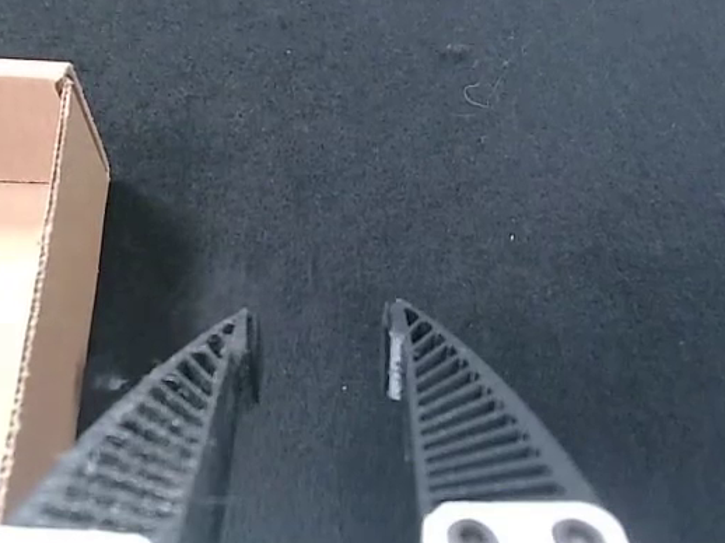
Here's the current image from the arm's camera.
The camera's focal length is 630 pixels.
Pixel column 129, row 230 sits 20.0 centimeters from the camera.
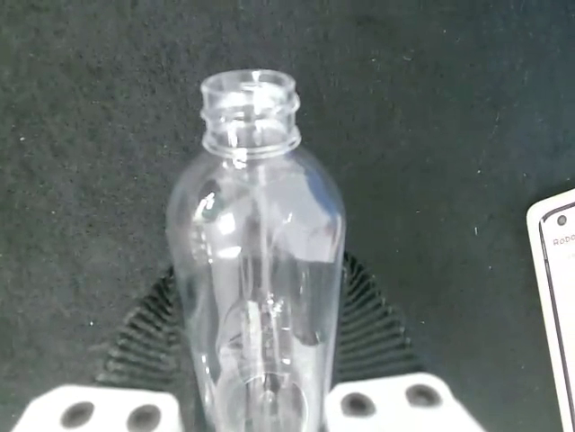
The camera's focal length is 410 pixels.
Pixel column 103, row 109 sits 16.7 centimeters from the camera.
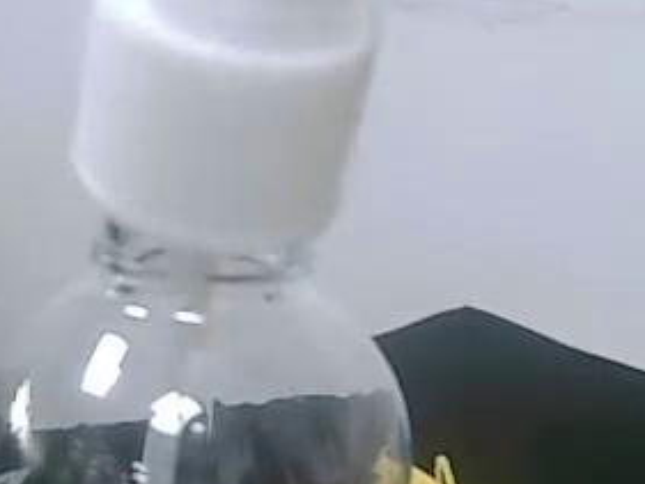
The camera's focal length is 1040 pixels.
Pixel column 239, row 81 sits 7.7 centimeters from the camera.
